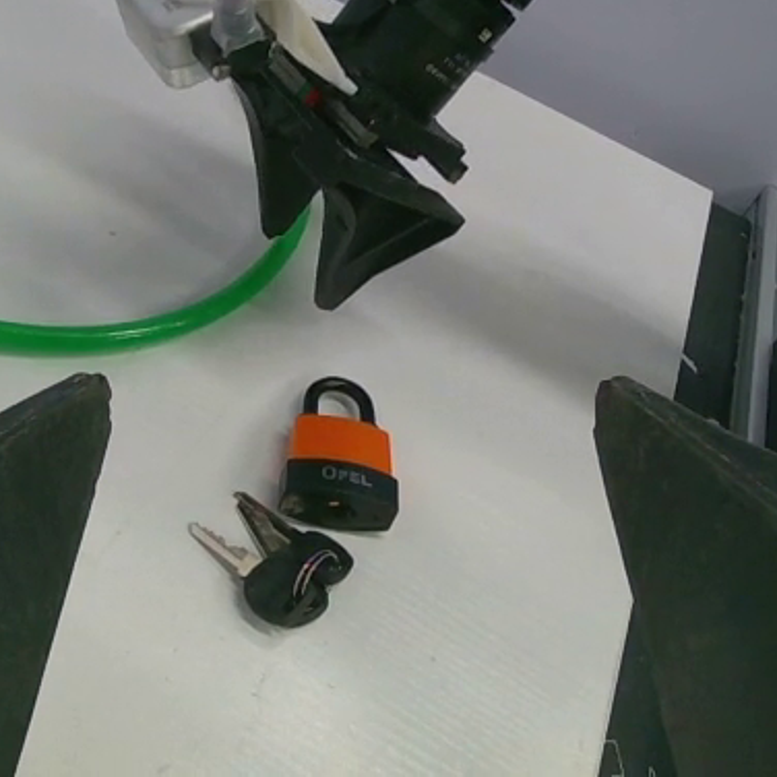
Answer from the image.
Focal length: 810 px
how wide is the padlock, more than 20mm? Write 1 for yes and 0 for no.

1

Camera distance of the key at [329, 561]? Give it in millimetres.

292mm

